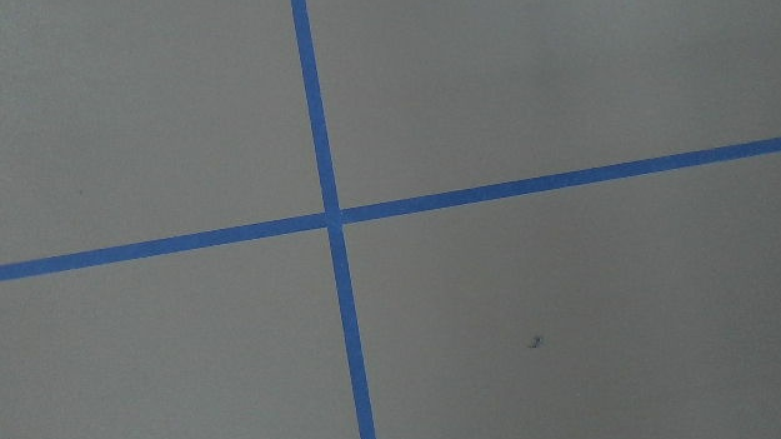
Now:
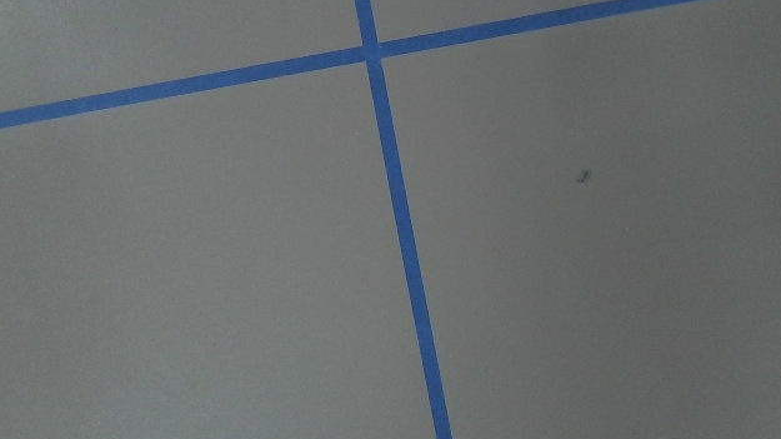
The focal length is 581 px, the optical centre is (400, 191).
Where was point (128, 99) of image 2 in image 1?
[88, 261]
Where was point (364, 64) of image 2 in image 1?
[325, 230]
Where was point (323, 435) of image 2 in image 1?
out of view
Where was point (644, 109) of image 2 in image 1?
[594, 277]
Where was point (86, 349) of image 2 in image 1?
out of view
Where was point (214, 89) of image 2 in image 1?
[175, 252]
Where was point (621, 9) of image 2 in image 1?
[572, 181]
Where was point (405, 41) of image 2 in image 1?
[366, 209]
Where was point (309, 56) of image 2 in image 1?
[271, 222]
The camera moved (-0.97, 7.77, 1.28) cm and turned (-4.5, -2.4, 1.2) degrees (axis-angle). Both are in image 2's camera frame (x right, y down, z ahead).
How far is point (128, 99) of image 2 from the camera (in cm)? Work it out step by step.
Match in image 1: (88, 261)
Lens distortion: small
With the camera's turn undone = (88, 261) rotated by (4.5, 2.4, -1.2) degrees = (122, 220)
Shift in y = 220 - 99 = 121 px
Pixels from centre = 220 - 191 = 29 px
Depth = (focal length * move down - pixels from centre * move ahead) / shift = (581 * 7.77 - 29 * 1.28) / 121 = (4514.37 - 37.12) / 121 = 4477.25 / 121 = 37.0 cm
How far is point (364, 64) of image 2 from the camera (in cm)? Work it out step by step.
Match in image 1: (325, 230)
Lens distortion: small
With the camera's turn undone = (325, 230) rotated by (4.5, 2.4, -1.2) degrees = (350, 186)
Shift in y = 186 - 64 = 122 px
Pixels from centre = 186 - 191 = -5 px
Depth = (focal length * move down - pixels from centre * move ahead) / shift = (581 * 7.77 - (-5) * 1.28) / 122 = (4514.37 - (-6.4)) / 122 = 4520.77 / 122 = 37.1 cm
